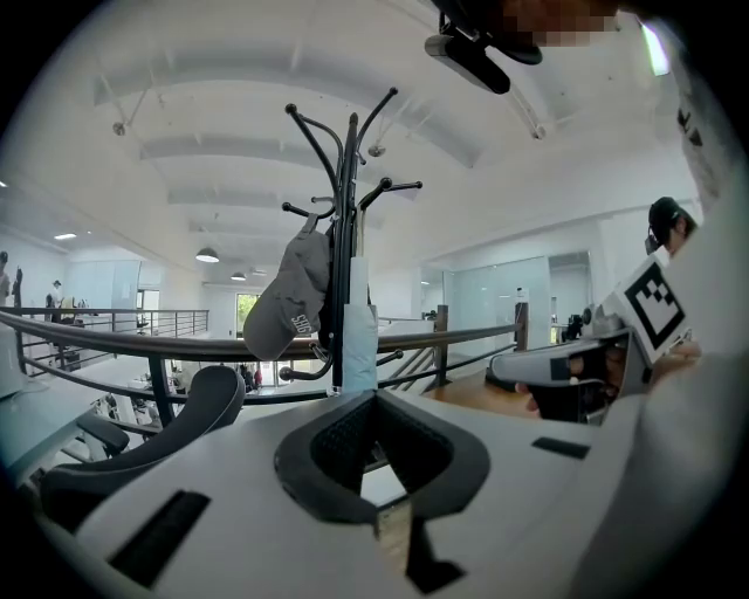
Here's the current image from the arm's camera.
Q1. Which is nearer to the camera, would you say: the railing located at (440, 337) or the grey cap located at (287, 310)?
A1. The grey cap.

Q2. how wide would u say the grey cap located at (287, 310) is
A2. Approximately 4.0in.

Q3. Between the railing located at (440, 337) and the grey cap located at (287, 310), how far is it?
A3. Approximately 37.3in.

